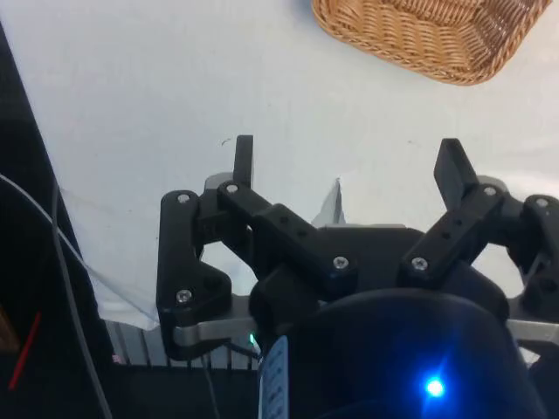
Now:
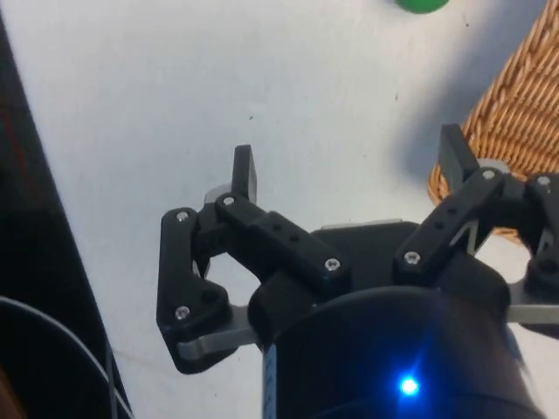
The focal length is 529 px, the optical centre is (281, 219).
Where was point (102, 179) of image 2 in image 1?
[43, 16]
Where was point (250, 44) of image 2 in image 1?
out of view
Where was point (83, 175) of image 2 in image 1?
[26, 12]
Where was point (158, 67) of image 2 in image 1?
out of view
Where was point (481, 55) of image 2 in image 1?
out of view
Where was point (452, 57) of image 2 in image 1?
out of view
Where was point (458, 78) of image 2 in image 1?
out of view
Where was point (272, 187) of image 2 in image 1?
[192, 23]
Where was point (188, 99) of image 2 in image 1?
out of view
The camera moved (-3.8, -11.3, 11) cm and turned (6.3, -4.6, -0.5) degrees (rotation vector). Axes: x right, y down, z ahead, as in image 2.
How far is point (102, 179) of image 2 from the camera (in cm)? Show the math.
In image 1: (43, 16)
Lens distortion: small
With the camera's turn undone = (43, 16) rotated by (-6.3, 4.6, 0.5) degrees = (101, 84)
Shift in y = 84 − 179 = -95 px
Pixels from centre = 84 − 219 = -135 px
Depth = (focal length × move down − pixels from centre × move ahead) ÷ shift = (529 × (-11.3) − (-135) × 11) ÷ (-95) = (-5977.7 − (-1485)) ÷ (-95) = -4492.7 ÷ (-95) = 47.3 cm
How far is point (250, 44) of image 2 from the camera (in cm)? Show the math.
In image 1: out of view, so can't triangulate
Estimated depth ≈ 38.8 cm
